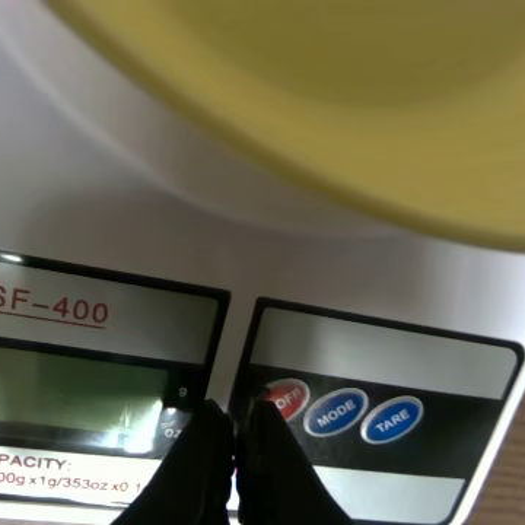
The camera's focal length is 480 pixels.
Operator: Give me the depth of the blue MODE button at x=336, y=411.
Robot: 4.2 in
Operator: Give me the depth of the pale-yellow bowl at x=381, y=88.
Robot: 3.4 in
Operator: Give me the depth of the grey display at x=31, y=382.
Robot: 3.7 in
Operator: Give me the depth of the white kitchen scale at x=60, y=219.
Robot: 3.3 in
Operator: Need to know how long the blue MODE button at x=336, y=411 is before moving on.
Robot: 0.6 in
